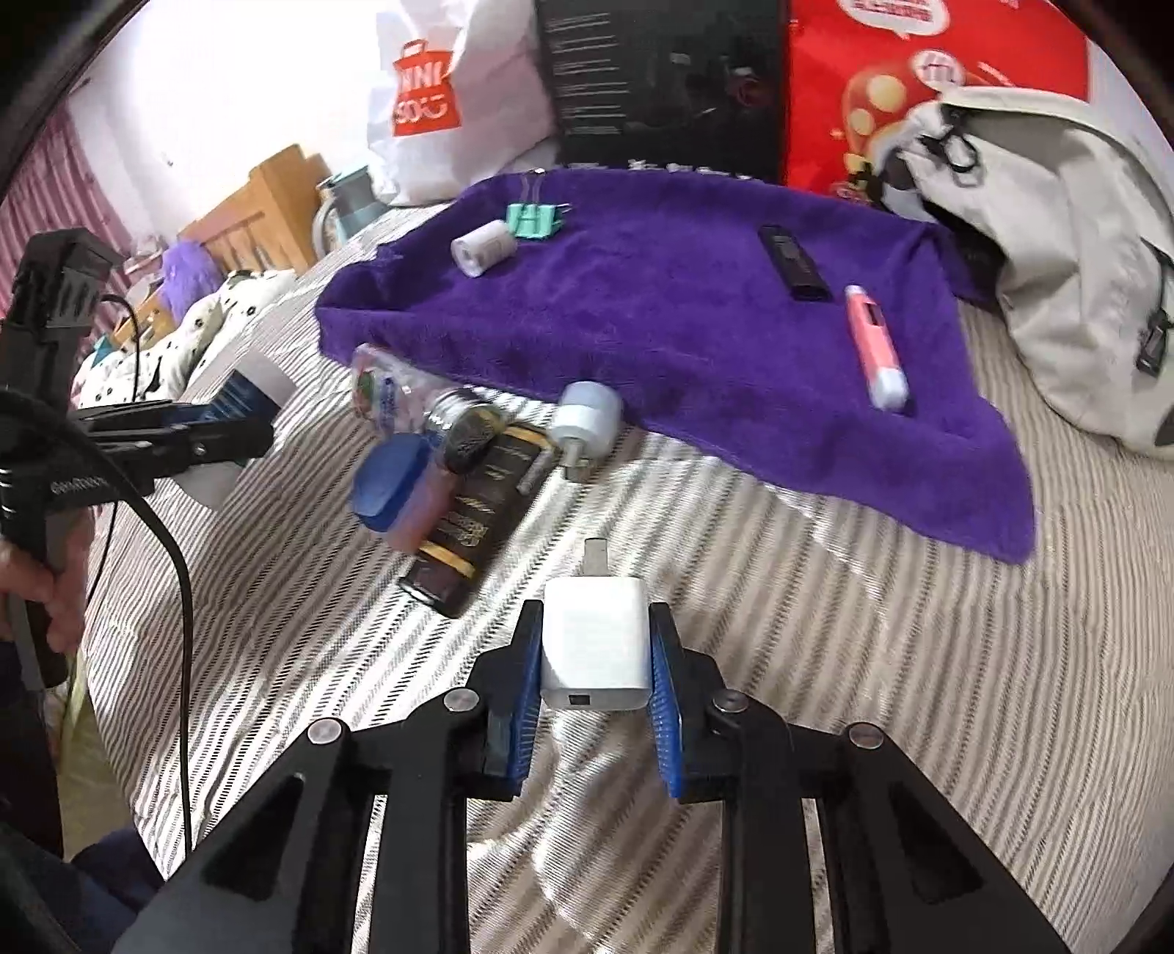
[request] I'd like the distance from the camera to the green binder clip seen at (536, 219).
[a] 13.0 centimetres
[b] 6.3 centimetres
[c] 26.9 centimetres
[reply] [c] 26.9 centimetres
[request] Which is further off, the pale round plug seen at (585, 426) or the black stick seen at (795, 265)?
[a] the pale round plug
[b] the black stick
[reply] [b] the black stick
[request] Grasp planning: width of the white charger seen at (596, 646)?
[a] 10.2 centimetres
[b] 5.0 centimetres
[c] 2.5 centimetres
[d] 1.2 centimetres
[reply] [c] 2.5 centimetres
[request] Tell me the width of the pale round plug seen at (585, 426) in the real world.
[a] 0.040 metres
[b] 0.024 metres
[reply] [b] 0.024 metres
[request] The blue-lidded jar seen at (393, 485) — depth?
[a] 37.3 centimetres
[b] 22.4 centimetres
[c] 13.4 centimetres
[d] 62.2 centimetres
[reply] [c] 13.4 centimetres
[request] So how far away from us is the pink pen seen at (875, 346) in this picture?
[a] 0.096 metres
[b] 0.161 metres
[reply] [b] 0.161 metres
